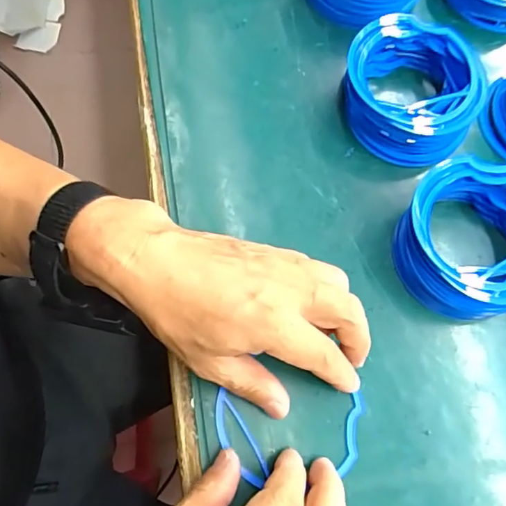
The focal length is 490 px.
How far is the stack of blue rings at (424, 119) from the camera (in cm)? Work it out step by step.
Endpoints: (409, 14), (409, 168)
Physical size ≈ 11.4 cm
Size in pixels = 168 - 14 = 154 px
Depth = focal length × physical size / size in pixels = 490 × 11.4 / 154 = 36.3 cm
